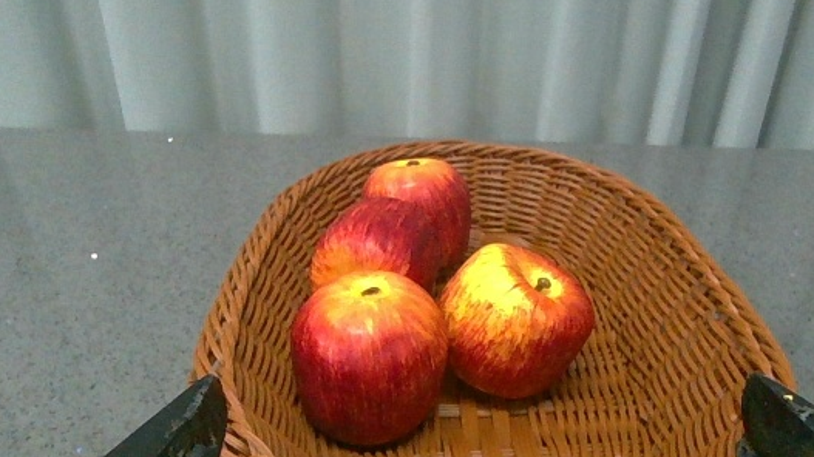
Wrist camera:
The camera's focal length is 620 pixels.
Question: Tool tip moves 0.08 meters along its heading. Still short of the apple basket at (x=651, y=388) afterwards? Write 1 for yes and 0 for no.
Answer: 1

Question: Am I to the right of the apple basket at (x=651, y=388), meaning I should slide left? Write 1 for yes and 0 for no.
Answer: 0

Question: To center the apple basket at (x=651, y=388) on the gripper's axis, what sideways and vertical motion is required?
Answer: 0.101 meters to the right, 0.130 meters down

